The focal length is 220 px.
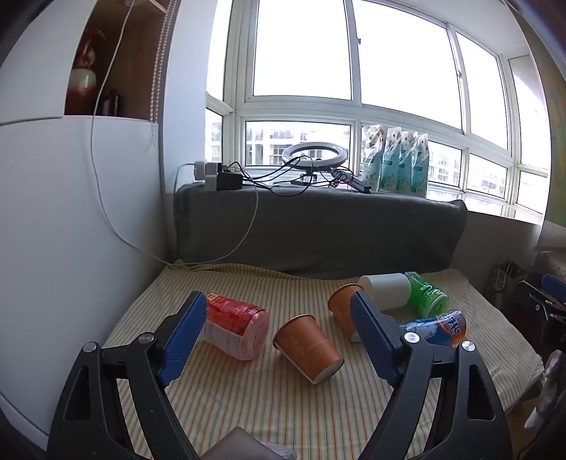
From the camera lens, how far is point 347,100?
41.66 inches

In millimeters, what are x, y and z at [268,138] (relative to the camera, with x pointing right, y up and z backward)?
(-65, 583, -1219)

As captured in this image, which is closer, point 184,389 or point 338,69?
point 184,389

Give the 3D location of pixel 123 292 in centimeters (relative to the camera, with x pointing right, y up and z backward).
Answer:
(-34.4, -12.8, -38.1)

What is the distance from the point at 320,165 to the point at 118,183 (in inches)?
23.97

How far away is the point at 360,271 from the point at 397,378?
0.528 m

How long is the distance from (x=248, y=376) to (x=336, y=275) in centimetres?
36.2

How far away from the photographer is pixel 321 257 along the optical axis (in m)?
0.540

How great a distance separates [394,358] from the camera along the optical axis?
6.2 centimetres

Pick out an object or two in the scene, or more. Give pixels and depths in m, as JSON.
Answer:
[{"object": "red bottle", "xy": [235, 327], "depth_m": 0.258}, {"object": "cloth", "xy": [247, 396], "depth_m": 0.221}, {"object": "white cylinder", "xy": [387, 290], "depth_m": 0.355}, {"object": "grey cushion", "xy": [318, 229], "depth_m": 0.521}, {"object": "blue can", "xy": [436, 327], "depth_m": 0.242}, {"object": "green bottle", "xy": [426, 294], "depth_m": 0.334}]

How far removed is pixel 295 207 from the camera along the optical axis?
0.509 m

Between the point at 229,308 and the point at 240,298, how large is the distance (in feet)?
0.487

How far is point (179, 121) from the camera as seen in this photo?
551 mm

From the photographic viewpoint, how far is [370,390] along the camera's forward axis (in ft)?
0.721

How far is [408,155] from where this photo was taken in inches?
24.10

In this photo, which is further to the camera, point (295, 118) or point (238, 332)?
point (295, 118)

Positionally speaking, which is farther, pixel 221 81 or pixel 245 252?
pixel 221 81

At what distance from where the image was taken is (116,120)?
1.023ft
